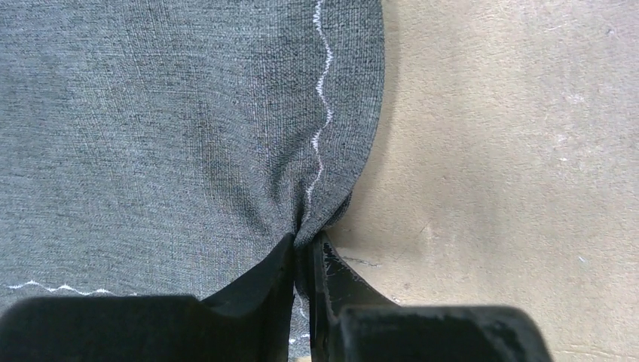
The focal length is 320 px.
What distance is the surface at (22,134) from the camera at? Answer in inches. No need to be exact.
6 in
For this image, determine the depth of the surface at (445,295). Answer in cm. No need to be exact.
15 cm
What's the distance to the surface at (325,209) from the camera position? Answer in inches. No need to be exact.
5 in
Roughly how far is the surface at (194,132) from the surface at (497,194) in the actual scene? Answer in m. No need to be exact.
0.13 m
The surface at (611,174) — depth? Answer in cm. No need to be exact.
12 cm
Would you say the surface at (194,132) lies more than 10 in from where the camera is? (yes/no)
no
